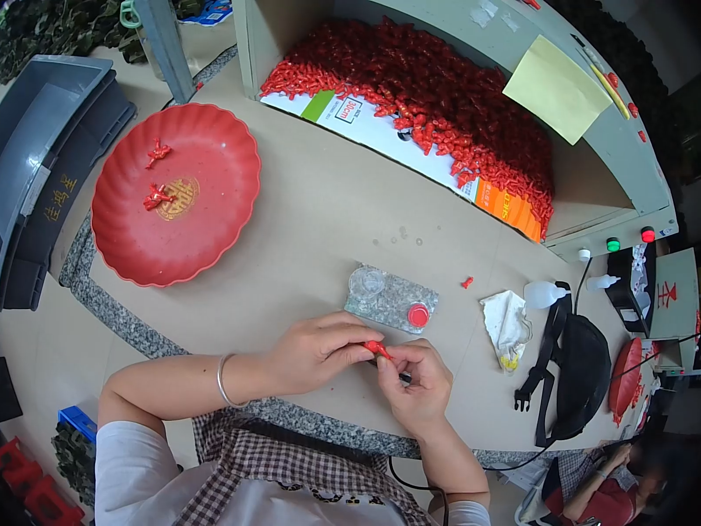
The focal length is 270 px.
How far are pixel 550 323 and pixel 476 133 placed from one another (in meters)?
0.385

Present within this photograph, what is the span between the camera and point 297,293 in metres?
0.322

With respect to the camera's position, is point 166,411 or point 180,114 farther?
point 180,114

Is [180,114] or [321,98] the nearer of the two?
[180,114]

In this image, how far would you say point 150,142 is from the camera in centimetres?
29.2

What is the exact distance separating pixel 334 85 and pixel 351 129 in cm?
9.0

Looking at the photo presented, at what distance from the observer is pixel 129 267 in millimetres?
267

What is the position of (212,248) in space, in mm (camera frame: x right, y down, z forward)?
(-172, -17, 307)

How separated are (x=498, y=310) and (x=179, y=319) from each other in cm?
46.2

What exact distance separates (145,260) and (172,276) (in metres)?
0.054

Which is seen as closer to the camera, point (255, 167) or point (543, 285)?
point (255, 167)

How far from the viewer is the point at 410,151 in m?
0.377

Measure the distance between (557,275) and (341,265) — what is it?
0.456 metres

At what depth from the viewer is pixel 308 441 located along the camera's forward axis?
32.8cm

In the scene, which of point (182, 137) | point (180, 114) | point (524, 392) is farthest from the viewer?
point (524, 392)

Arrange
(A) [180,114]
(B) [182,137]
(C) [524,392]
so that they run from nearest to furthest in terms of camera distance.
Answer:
(A) [180,114]
(B) [182,137]
(C) [524,392]

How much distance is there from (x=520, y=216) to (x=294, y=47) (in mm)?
500

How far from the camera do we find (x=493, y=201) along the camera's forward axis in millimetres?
402

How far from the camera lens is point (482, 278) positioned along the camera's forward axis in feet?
1.268

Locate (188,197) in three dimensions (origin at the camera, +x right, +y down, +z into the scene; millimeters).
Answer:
(-218, -87, 310)

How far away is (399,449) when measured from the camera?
31.7 centimetres

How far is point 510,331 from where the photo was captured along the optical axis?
37.4 cm

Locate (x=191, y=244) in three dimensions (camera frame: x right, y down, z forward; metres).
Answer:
(-0.205, -0.022, 0.306)
